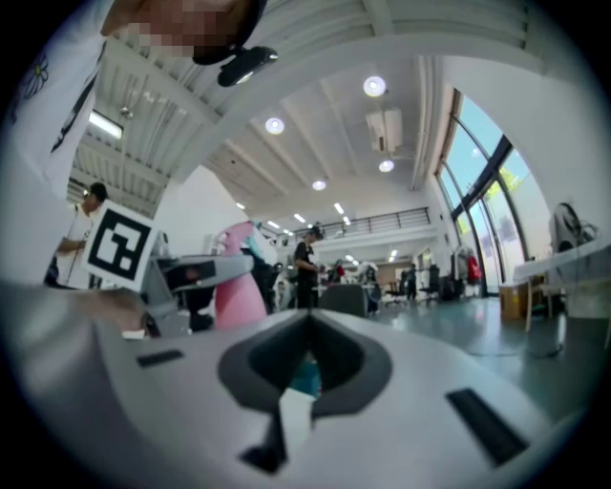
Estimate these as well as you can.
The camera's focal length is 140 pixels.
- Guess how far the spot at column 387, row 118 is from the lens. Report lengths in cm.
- approximately 310.1 cm
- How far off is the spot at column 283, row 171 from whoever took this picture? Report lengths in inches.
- approximately 260.3 in
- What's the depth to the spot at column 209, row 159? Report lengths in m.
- approximately 5.210 m
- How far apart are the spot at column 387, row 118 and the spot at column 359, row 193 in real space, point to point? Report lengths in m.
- approximately 3.423 m
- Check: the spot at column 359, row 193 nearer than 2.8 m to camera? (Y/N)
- N
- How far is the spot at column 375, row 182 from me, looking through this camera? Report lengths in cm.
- approximately 598.5 cm
